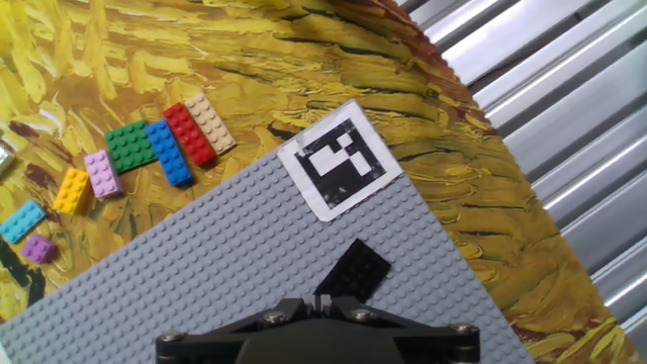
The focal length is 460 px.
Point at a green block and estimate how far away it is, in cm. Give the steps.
Pixel: (131, 151)
Edges: (123, 126), (138, 166)
Apparent span = √((138 − 123)² + (166 − 126)²) = 43 px
True span ≈ 3.2 cm
Depth = focal length × true span / apparent span = 460 × 3.2 / 43 = 34.2 cm
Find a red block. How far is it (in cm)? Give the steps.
Pixel: (187, 132)
Edges: (170, 107), (207, 163)
Apparent span = √((207 − 170)² + (163 − 107)²) = 67 px
True span ≈ 5.0 cm
Depth = focal length × true span / apparent span = 460 × 5.0 / 67 = 34.3 cm
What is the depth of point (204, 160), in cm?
33.2
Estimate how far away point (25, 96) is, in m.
0.348
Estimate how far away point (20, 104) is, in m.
0.347
